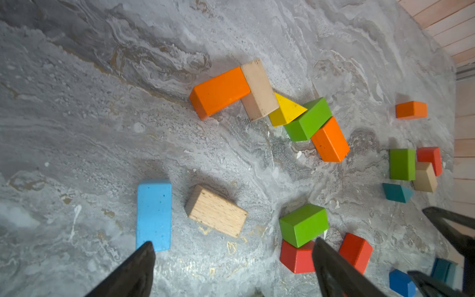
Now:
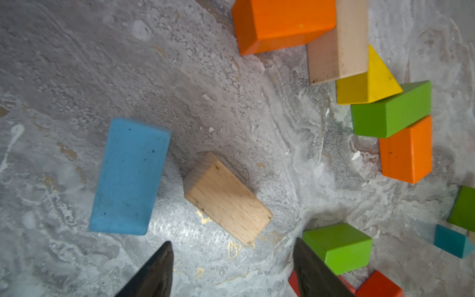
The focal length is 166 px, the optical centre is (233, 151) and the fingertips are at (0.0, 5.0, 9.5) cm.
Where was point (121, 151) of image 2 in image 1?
[146, 201]
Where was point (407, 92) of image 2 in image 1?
[310, 109]
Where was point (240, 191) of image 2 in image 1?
[222, 203]
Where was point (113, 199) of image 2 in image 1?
[147, 231]
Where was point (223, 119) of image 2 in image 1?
[200, 161]
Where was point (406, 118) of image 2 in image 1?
[317, 123]
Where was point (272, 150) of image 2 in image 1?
[239, 170]
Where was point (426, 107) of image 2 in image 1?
[328, 112]
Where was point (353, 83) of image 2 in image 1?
[275, 114]
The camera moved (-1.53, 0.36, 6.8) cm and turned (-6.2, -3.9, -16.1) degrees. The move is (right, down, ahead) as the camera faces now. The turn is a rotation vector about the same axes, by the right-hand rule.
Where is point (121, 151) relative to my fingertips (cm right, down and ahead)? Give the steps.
Same point in image 1: (146, 201)
Lens distortion: small
With the camera's turn undone = (146, 201) rotated by (6.2, 3.9, 16.1) degrees = (154, 158)
Shift in x = 154 − 121 = 33 px
Pixels from centre = 154 − 233 = -79 px
Depth = (focal length × move right − pixels from centre × move ahead) ÷ shift = (166 × (-1.53) − (-79) × 6.8) ÷ 33 = (-253.98 − (-537.2)) ÷ 33 = 283.22 ÷ 33 = 8.6 cm
Right of the camera = (x − centre x) × depth ÷ focal length = (121 − 233) × 8.6 ÷ 166 = -5.8 cm
Down from the camera = (y − centre y) × depth ÷ focal length = (151 − 151) × 8.6 ÷ 166 = 0.0 cm
From the fingertips = (right, down, depth) − fingertips = (-5.8, 0.0, 8.6) − (0.0, 5.0, 9.5) = (-5.8, -5.0, -0.9) cm
Would closing now pinch that exact spot? no
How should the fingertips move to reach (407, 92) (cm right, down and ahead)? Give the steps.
Same point in image 1: (310, 109)
Lens distortion: small
With the camera's turn undone = (310, 109) rotated by (6.2, 3.9, 16.1) degrees = (338, 114)
Shift in x = 338 − 407 = -69 px
Pixels from centre = 338 − 233 = 105 px
Depth = (focal length × move right − pixels from centre × move ahead) ÷ shift = (166 × (-1.53) − 105 × 6.8) ÷ (-69) = (-253.98 − 714) ÷ (-69) = -967.98 ÷ (-69) = 14.0 cm
Right of the camera ≈ 14.7 cm
Down from the camera ≈ -4.7 cm
From the fingertips = (right, down, depth) − fingertips = (14.7, -4.7, 14.0) − (0.0, 5.0, 9.5) = (14.7, -9.7, 4.5) cm
Would closing now pinch that exact spot? no
